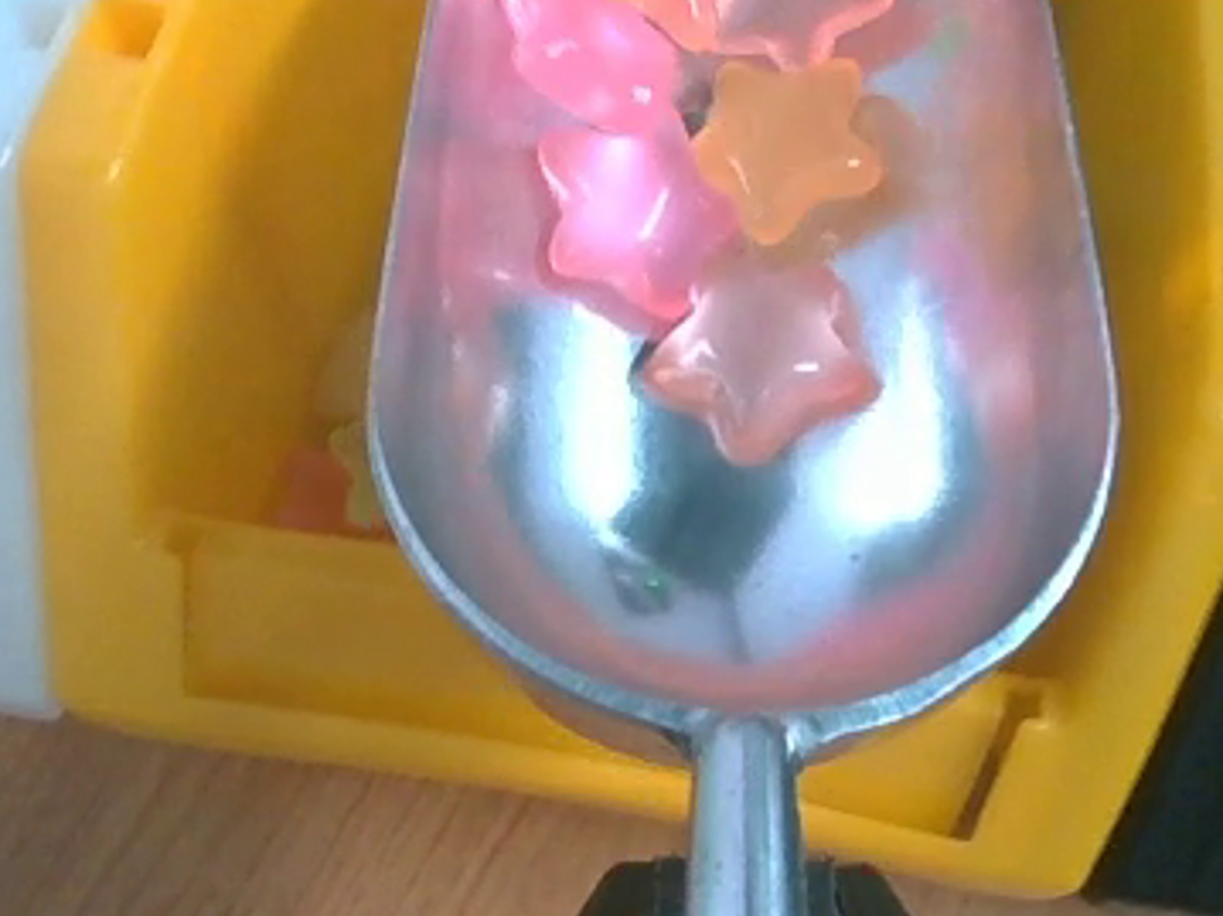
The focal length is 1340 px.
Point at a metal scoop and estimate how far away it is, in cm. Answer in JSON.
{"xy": [757, 618], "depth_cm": 10.1}
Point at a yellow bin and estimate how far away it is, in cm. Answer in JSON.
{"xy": [212, 158], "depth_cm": 14.1}
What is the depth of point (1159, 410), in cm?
13.5
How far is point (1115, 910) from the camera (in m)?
0.18
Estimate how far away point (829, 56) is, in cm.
12.9
